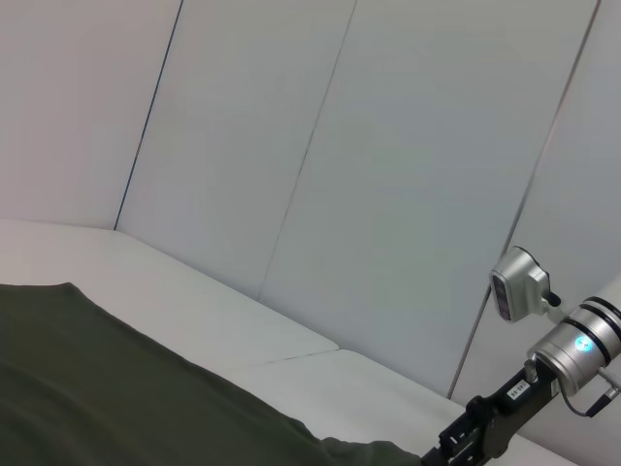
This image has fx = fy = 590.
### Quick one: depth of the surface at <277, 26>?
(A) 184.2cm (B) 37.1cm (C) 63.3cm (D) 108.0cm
D

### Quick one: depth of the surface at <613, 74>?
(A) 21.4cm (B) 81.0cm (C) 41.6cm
B

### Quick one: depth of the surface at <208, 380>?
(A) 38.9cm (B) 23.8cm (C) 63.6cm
C

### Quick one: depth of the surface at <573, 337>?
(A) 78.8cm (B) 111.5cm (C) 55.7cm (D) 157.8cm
C

